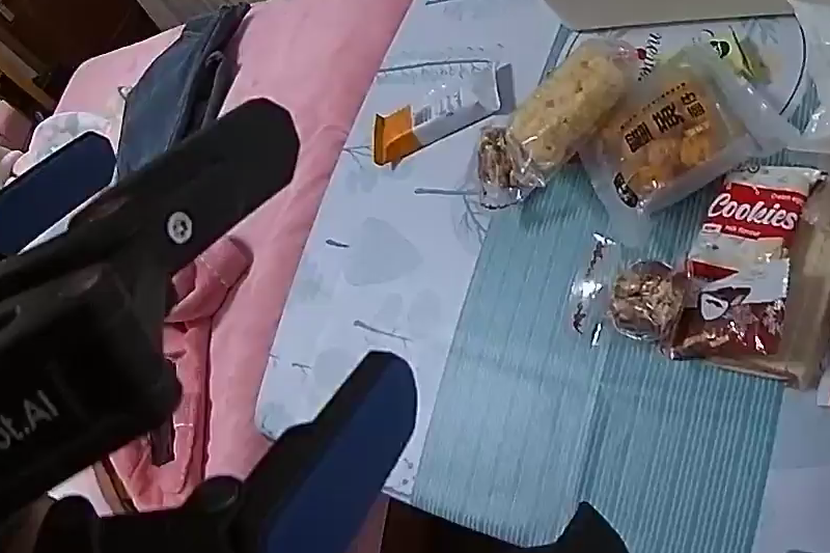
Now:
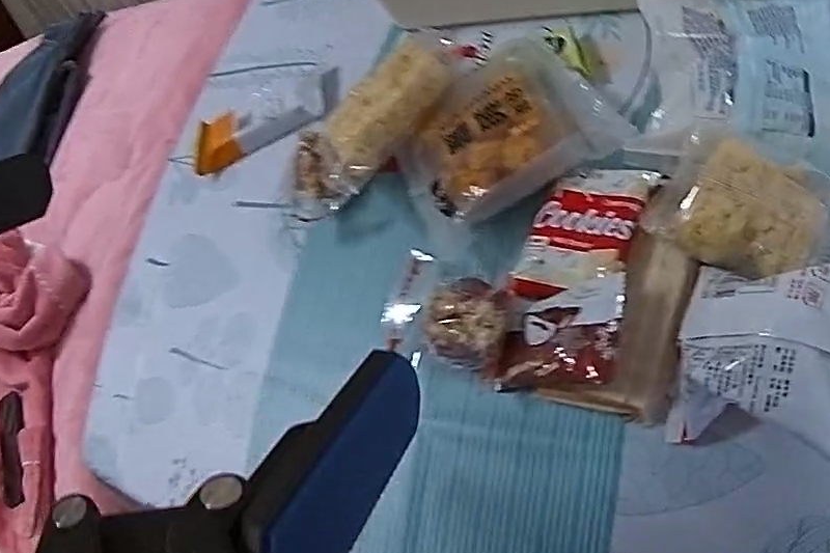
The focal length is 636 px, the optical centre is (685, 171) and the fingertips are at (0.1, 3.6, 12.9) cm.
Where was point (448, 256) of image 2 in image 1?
[630, 241]
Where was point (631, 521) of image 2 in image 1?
[781, 473]
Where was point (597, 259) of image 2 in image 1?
[764, 246]
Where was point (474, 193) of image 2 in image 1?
[655, 187]
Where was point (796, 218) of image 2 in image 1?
out of view
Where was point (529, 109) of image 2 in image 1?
[702, 112]
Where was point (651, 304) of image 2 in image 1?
[810, 286]
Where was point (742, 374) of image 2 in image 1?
out of view
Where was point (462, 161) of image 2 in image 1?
[643, 158]
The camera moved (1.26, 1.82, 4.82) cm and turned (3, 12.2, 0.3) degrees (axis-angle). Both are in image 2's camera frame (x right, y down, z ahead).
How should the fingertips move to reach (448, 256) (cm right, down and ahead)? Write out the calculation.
Match in image 1: (630, 241)
Lens distortion: too large to triangulate
Depth ≈ 31.9 cm
Right of the camera ≈ -12.6 cm
Down from the camera ≈ 4.6 cm
Offset = (right, down, depth) - fingertips = (-12.6, 4.6, 31.9) - (0.1, 3.6, 12.9) = (-12.7, 1.0, 19.0) cm
Would closing now pinch that exact spot? no
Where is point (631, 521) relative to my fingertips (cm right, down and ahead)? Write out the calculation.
Match in image 1: (781, 473)
Lens distortion: too large to triangulate
Depth ≈ 26.6 cm
Right of the camera ≈ -2.5 cm
Down from the camera ≈ 16.5 cm
Offset = (right, down, depth) - fingertips = (-2.5, 16.5, 26.6) - (0.1, 3.6, 12.9) = (-2.6, 12.9, 13.7) cm
Would closing now pinch that exact spot? no
